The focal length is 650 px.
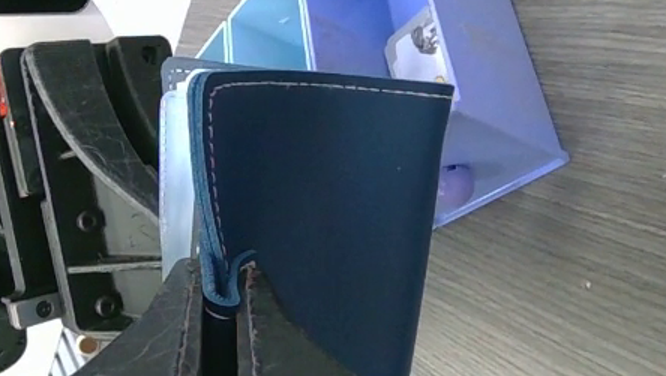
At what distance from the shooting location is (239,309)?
0.370 feet

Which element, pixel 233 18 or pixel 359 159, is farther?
pixel 233 18

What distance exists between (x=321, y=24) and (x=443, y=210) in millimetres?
119

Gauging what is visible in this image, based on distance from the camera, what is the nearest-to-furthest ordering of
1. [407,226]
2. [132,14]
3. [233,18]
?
[407,226], [233,18], [132,14]

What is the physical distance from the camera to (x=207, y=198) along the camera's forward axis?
129 millimetres

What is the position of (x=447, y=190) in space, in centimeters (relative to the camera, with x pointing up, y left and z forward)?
(-0.1, -4.8, 29.0)

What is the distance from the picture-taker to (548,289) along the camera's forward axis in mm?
285

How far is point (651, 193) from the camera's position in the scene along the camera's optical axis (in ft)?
0.86

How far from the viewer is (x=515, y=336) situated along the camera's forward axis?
29.2cm

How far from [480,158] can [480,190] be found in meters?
0.03

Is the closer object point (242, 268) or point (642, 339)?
point (242, 268)

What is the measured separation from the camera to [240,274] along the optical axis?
0.426 ft

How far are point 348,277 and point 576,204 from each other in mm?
163

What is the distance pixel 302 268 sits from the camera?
145 mm

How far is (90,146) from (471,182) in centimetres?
16.6

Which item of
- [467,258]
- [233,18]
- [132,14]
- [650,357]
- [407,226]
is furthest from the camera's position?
[132,14]

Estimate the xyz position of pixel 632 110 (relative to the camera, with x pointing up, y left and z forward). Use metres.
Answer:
(0.031, -0.116, 0.276)

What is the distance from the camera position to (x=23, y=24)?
22.6cm

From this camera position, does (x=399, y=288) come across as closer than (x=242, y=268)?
No

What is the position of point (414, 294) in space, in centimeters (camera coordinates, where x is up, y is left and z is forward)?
(-2.7, -2.0, 16.8)

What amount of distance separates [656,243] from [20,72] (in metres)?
0.23

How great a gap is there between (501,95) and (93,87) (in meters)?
0.16

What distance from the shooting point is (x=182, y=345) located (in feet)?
0.30
